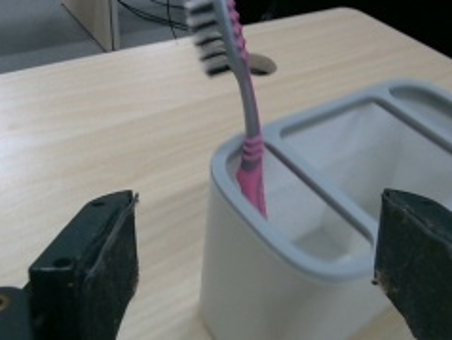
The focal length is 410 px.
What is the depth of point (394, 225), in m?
0.092
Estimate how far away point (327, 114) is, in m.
0.201
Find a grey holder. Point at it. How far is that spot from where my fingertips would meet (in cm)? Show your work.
Where the fingertips would meet: pixel (261, 215), depth ≈ 11.4 cm
Grey holder: pixel (270, 312), depth ≈ 16.0 cm
Forward = object depth − fingertip depth = 16.0 − 11.4 = 4.6 cm
Right of the fingertips ≈ 0.8 cm
Down from the fingertips ≈ 4.1 cm
Straight-line distance = √(forward² + right² + down²) = √(4.6² + 0.8² + 4.1²) = 6.2 cm
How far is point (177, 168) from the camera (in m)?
0.321
